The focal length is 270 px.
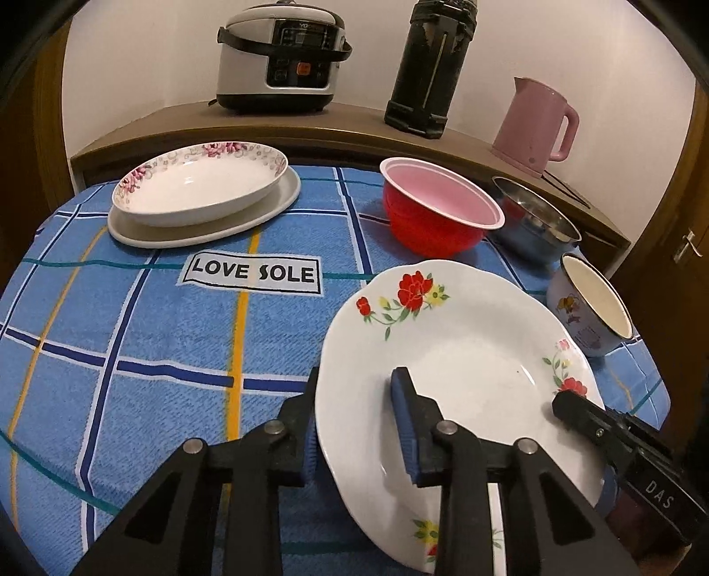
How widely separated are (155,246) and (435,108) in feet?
1.466

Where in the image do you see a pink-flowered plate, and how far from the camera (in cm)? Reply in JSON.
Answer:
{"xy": [195, 181], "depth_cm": 22.5}

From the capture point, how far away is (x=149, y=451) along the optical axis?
8.0 cm

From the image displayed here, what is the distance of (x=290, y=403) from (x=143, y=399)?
0.258 feet

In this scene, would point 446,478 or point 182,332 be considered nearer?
point 446,478

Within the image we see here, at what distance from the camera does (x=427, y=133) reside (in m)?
0.385

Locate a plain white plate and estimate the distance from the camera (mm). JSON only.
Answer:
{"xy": [212, 226], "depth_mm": 175}

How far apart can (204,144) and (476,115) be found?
0.763 m

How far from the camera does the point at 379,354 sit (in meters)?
0.126

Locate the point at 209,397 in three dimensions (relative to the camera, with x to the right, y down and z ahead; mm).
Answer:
(-68, 43, 108)

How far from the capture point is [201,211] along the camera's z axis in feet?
0.512

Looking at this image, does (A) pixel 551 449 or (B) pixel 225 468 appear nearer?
(B) pixel 225 468

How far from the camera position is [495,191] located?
0.808 ft

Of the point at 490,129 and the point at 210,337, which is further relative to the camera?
the point at 490,129

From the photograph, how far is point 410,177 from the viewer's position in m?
0.245

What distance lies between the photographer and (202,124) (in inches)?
10.78

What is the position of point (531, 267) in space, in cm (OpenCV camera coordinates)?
(19.7, -4.2, 26.0)

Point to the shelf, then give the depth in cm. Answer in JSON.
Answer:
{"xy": [186, 119], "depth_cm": 30.1}

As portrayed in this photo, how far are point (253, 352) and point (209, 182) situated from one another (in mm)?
204

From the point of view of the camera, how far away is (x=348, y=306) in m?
0.124
